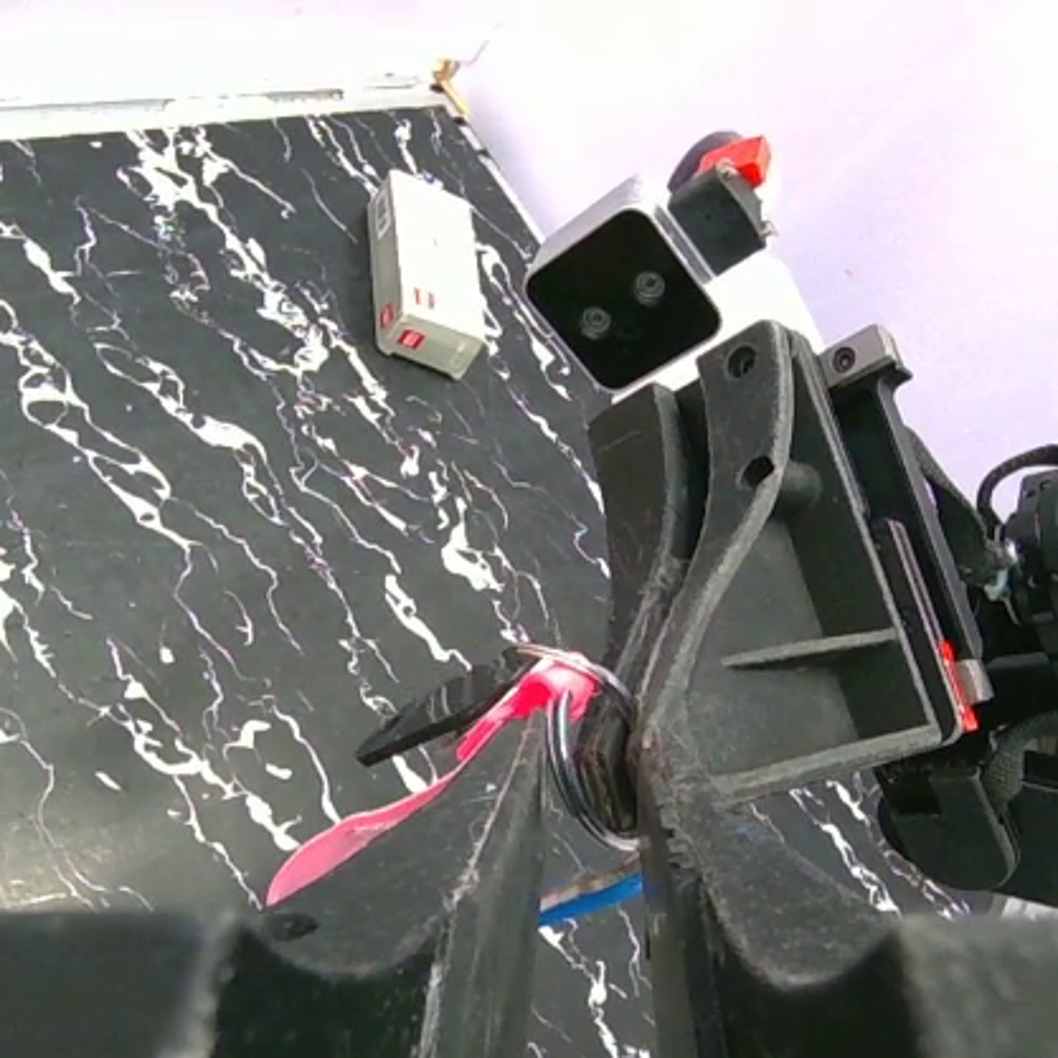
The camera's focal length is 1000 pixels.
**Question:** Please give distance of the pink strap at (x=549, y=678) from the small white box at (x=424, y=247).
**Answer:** 48.1 cm

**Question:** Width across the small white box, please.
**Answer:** 6.2 cm

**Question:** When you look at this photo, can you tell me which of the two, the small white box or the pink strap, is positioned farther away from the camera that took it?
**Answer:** The small white box

